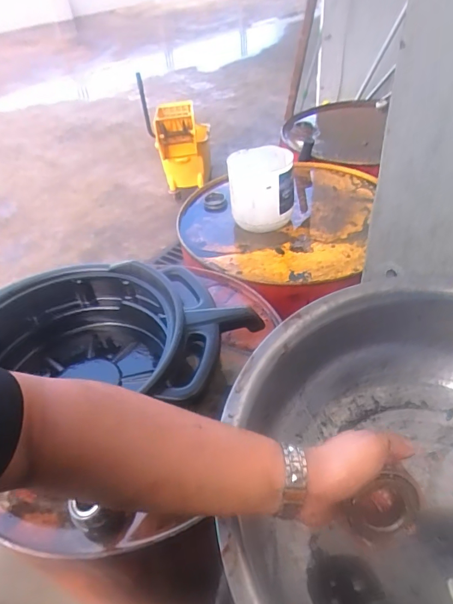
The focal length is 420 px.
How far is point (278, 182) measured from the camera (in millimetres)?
923

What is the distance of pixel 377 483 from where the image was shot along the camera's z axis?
0.382m

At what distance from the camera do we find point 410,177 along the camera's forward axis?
54.1 cm

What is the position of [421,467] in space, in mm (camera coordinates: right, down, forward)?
(255, 217, 550)

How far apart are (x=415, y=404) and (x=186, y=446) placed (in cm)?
39.9

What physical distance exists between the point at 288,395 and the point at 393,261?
0.247 m

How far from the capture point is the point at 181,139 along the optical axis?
245.8 centimetres

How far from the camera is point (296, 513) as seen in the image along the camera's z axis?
36.0 centimetres

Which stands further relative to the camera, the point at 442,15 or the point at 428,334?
the point at 428,334

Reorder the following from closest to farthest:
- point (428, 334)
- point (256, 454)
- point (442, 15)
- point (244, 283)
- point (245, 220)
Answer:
point (256, 454), point (442, 15), point (428, 334), point (244, 283), point (245, 220)

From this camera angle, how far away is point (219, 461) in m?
0.347

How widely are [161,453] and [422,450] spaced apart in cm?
39.3

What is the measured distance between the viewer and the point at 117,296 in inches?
31.95

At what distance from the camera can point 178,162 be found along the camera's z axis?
8.815 ft

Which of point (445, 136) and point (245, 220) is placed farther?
point (245, 220)

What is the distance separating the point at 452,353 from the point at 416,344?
49mm

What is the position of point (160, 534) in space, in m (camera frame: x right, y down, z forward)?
(-0.081, 0.288, 0.520)

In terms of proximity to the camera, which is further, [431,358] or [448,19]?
[431,358]

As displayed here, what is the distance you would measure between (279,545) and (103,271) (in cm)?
52.5

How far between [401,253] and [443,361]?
168 mm

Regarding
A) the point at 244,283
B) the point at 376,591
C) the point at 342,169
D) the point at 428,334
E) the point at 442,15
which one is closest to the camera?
the point at 442,15

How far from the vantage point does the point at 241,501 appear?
0.356m

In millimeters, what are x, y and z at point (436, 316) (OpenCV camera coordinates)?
(292, 20, 585)
